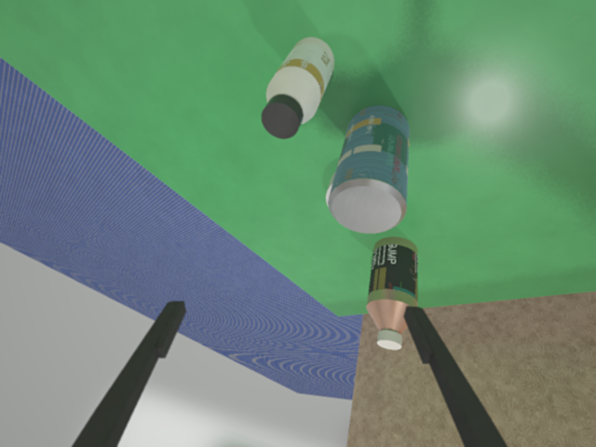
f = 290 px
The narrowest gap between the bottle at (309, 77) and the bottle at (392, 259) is 0.252 meters.
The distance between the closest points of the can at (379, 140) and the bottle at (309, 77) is 0.045 meters.
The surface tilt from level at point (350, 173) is 90°.
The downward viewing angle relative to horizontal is 38°.
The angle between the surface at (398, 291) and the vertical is 0°.
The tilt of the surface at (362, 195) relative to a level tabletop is 0°.
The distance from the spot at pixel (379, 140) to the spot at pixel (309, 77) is 0.080 meters.
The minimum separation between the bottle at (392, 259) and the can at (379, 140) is 0.151 meters.
